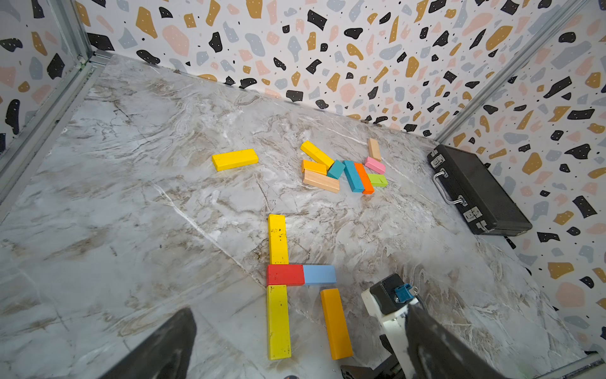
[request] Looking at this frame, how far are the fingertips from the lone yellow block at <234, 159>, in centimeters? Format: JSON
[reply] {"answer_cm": 38.4}
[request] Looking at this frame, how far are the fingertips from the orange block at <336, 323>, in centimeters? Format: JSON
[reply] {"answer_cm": 27.3}
